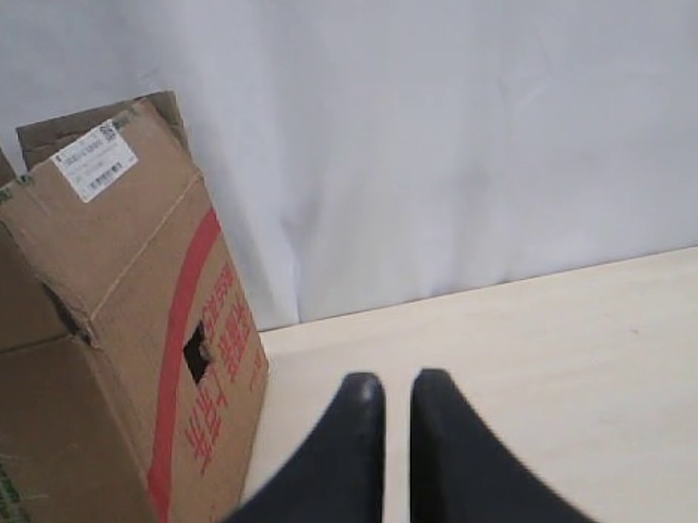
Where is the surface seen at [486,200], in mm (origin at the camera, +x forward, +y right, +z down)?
(663, 125, -56)

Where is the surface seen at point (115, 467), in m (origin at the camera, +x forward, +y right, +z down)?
(0.352, -0.109, 0.097)

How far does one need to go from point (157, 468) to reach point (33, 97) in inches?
15.83

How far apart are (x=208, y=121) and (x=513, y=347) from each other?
0.320 meters

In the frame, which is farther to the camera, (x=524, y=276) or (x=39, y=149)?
(x=524, y=276)

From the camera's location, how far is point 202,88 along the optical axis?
626 millimetres

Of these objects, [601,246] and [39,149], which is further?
[601,246]

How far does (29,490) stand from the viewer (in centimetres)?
36.5

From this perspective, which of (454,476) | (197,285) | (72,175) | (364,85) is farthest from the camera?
(364,85)

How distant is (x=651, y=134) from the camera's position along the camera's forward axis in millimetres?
635

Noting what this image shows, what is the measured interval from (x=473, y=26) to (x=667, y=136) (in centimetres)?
19.7

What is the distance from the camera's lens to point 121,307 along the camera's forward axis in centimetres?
37.5

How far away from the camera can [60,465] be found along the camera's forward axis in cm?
35.5

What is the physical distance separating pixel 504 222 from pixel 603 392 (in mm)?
218

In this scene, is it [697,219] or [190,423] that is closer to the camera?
[190,423]

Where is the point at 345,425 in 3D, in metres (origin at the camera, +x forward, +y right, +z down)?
(0.095, 0.000, 0.021)

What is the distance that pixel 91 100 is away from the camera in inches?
25.17

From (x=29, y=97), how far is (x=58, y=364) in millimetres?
390

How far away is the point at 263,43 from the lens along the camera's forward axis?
24.42 inches

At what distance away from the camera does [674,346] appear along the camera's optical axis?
523 millimetres

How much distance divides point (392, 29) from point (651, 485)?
15.61 inches

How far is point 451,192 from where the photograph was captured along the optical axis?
26.09 inches

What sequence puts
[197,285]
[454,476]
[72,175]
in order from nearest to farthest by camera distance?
[454,476], [72,175], [197,285]
